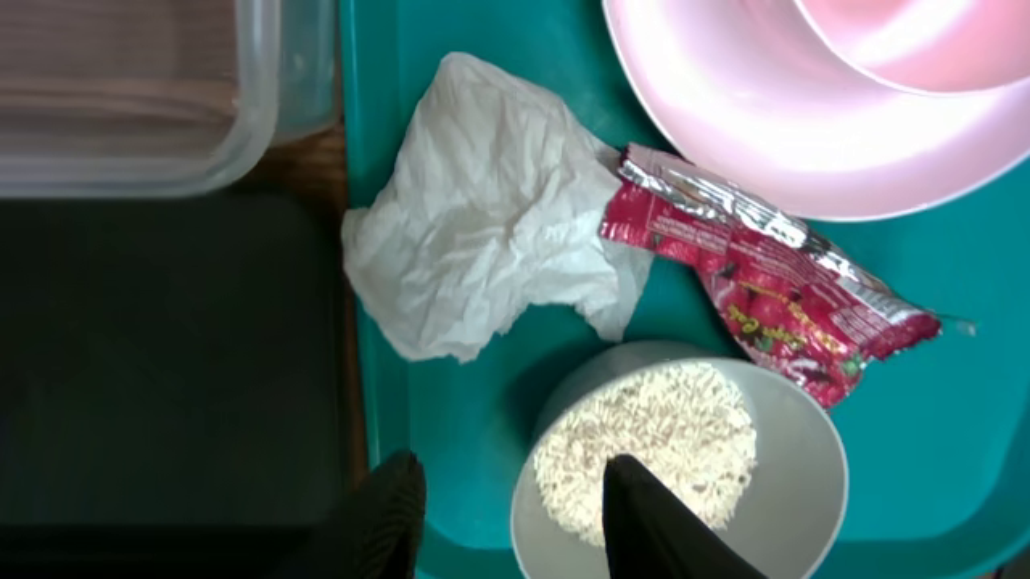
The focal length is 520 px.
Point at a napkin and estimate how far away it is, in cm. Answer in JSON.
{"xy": [483, 225], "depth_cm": 15.8}
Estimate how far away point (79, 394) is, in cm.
20.8
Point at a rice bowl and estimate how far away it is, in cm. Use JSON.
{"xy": [803, 473], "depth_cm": 19.4}
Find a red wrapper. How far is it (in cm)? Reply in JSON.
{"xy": [757, 282], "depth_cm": 18.8}
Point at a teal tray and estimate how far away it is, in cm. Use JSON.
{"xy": [453, 409], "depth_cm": 21.8}
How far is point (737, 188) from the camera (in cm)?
16.2
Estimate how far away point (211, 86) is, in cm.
17.9
